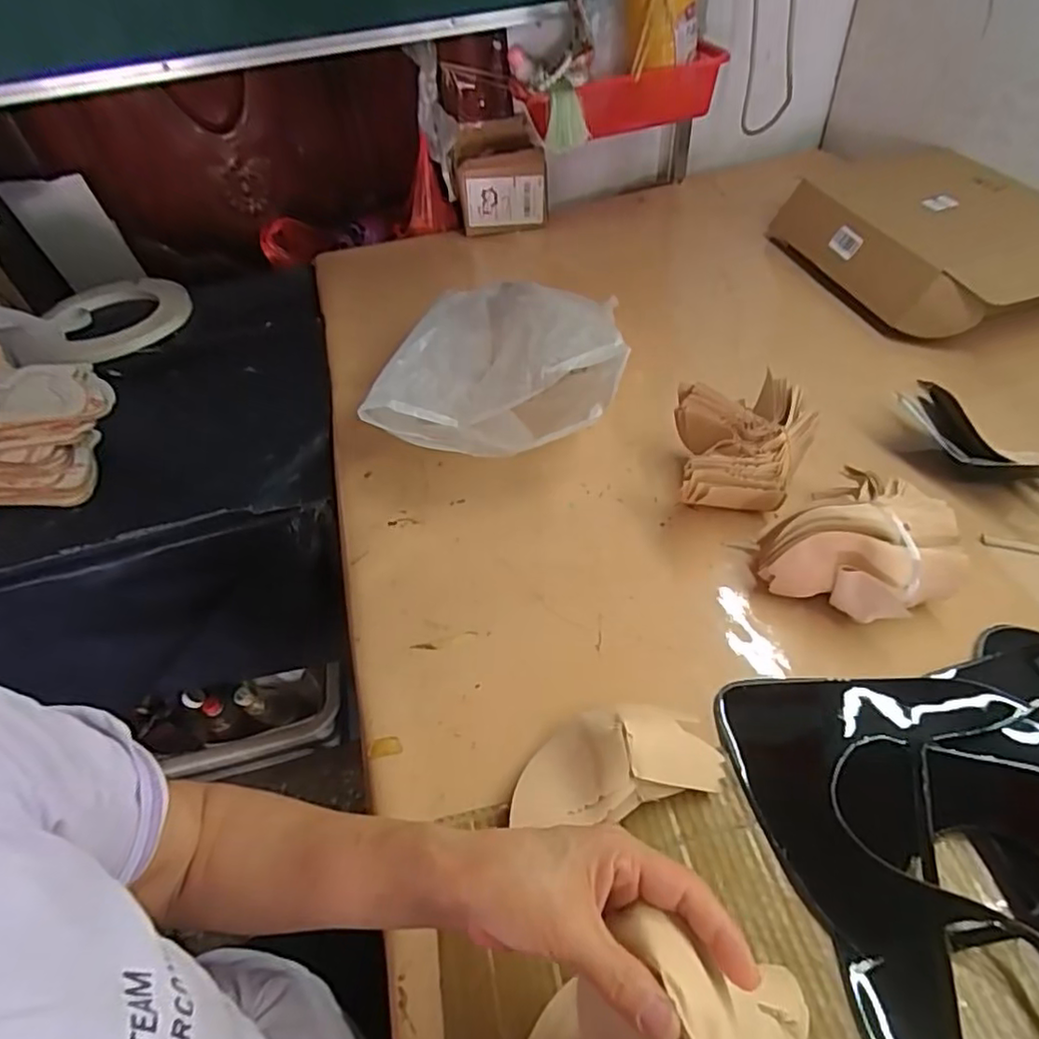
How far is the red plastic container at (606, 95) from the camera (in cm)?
91.5
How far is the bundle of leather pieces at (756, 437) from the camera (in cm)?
62.7
